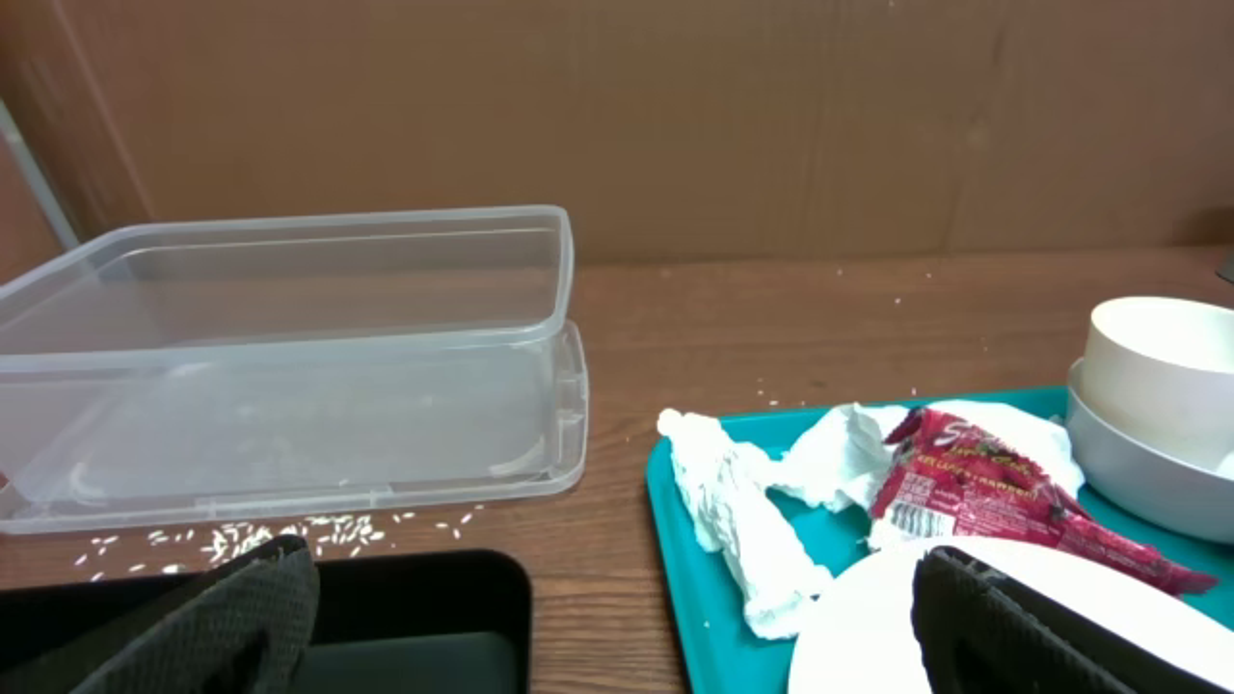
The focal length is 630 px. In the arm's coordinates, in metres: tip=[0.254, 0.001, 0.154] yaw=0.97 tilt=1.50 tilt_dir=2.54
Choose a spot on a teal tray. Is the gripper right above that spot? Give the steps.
Teal tray: pixel (735, 662)
Going straight down, the gripper lands: below the picture
Gap right in the picture ≈ 0.046 m
Gap up in the picture ≈ 0.091 m
Picture right, in the arm's axes = (cos(yaw), sin(yaw)) = (cos(0.97), sin(0.97)) = (0.565, 0.825)
Picture up, in the arm's axes = (-sin(yaw), cos(yaw)) = (-0.825, 0.565)
Move = gap right × picture right + gap up × picture up = 0.046 × (0.565, 0.825) + 0.091 × (-0.825, 0.565) = (-0.049, 0.089) m
Goal = tip + move = (0.254, 0.001) + (-0.049, 0.089) = (0.205, 0.090) m
Length of the move = √((-0.049)² + 0.089²) = 0.102 m
Lined up (within 0.02 m)? 0.102 ≥ 0.02, so no
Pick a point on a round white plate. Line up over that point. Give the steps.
Round white plate: pixel (858, 652)
Going straight down, the gripper lands: below the picture
Gap right in the picture ≈ 0.093 m
Gap up in the picture ≈ 0.087 m
Picture right, in the arm's axes = (cos(yaw), sin(yaw)) = (cos(0.97), sin(0.97)) = (0.565, 0.825)
Picture up, in the arm's axes = (-sin(yaw), cos(yaw)) = (-0.825, 0.565)
Move = gap right × picture right + gap up × picture up = 0.093 × (0.565, 0.825) + 0.087 × (-0.825, 0.565) = (-0.019, 0.126) m
Goal = tip + move = (0.254, 0.001) + (-0.019, 0.126) = (0.235, 0.127) m
Length of the move = √((-0.019)² + 0.126²) = 0.127 m
Lined up before moving (within 0.02 m)? 0.127 ≥ 0.02, so no
